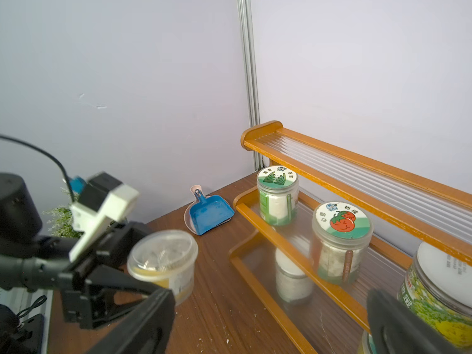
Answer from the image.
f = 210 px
In this picture, how far from the camera is the leafy jar @ x=458, y=305, in cm? No need to be exact.
about 20 centimeters

Give the vertical distance between the gripper's pointing direction and the leafy jar @ x=458, y=305 in the hand-mounted camera view. Report lengths in cm. No need to be exact.
down by 10 centimeters

How far should the hand move laterally to line up with the leafy jar @ x=458, y=305, in cm? No need to be exact.
right by 19 centimeters

